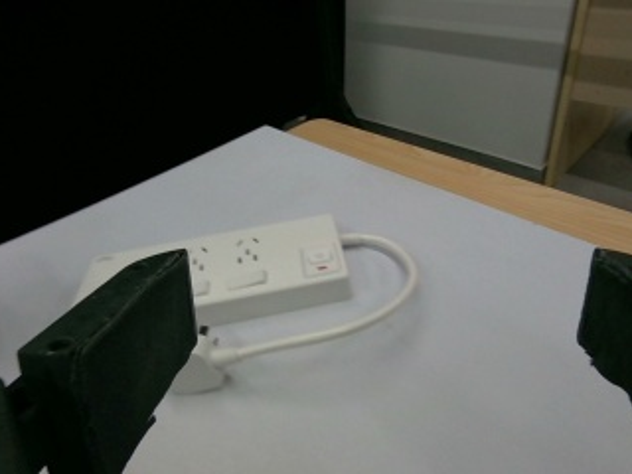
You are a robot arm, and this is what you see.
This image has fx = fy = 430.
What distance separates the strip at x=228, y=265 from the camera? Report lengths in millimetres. 351 mm
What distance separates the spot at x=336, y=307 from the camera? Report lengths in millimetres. 330 mm
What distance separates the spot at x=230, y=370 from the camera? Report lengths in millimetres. 299 mm
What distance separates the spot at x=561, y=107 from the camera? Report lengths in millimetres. 1228 mm
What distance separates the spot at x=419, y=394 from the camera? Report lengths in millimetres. 260 mm
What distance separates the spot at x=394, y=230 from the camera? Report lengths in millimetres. 394 mm
